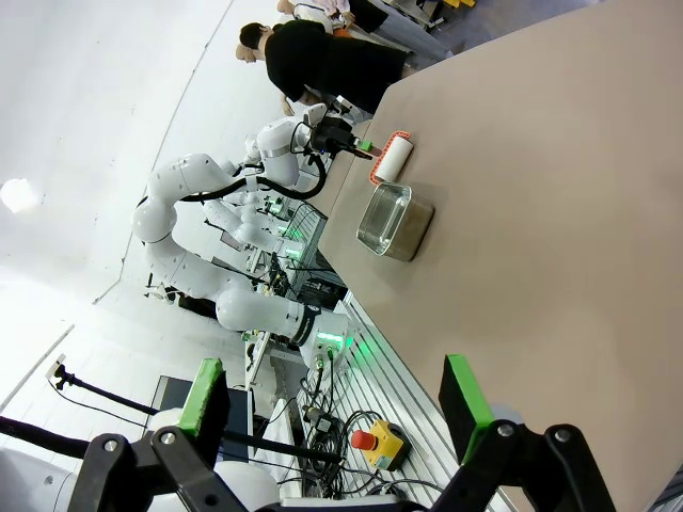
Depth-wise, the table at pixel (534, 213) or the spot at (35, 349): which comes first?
the table at pixel (534, 213)

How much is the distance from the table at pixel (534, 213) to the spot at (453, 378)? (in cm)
36.1 cm

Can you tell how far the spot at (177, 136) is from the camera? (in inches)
145.4 in

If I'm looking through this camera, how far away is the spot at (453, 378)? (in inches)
4.7 in

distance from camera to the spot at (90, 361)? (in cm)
267.9 cm

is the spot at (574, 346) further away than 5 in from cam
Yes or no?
yes

